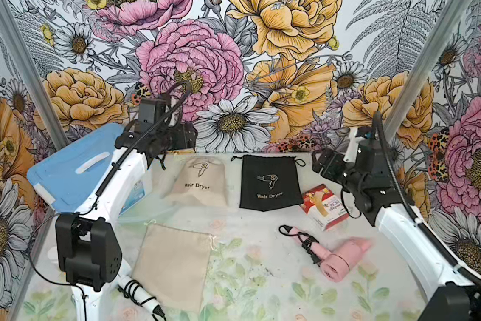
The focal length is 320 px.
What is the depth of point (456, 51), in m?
0.874
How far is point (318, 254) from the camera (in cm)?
94.3
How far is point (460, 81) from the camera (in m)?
0.862
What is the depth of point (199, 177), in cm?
108.6
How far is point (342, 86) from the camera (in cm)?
106.9
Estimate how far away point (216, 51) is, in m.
0.974
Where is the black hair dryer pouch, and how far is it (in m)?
(270, 181), 1.156 m
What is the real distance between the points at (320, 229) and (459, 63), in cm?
58.7
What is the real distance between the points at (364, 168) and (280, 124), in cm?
55.6
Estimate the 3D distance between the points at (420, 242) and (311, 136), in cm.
77.4
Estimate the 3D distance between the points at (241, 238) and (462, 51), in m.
0.791
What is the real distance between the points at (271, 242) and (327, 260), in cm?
17.1
